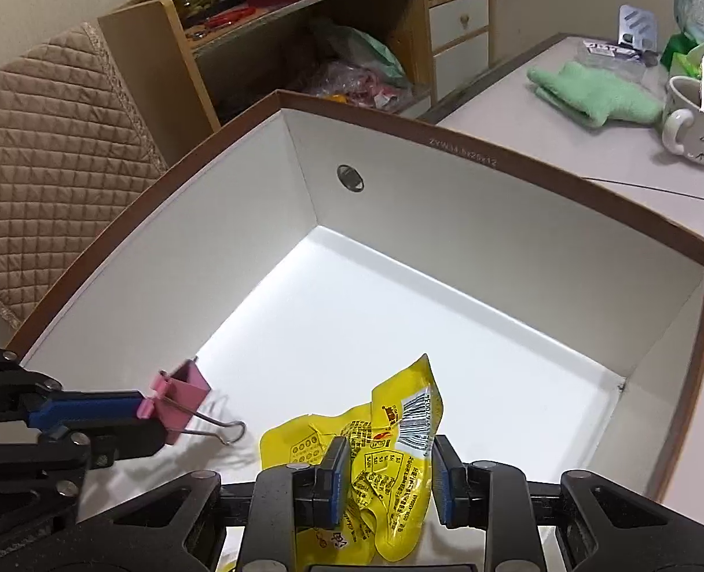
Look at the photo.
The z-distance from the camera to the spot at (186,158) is 0.212 m.
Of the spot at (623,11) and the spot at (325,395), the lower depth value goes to the spot at (325,395).
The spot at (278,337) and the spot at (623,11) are 0.633 m apart.
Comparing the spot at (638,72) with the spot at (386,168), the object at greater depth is the spot at (638,72).
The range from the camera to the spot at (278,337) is 0.271 m.
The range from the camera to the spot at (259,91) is 0.996 m.
